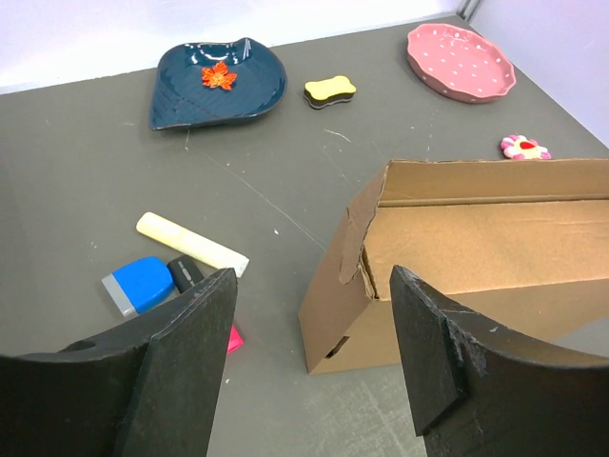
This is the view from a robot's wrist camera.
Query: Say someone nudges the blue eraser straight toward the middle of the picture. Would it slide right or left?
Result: right
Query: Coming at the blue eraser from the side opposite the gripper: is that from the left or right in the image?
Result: left
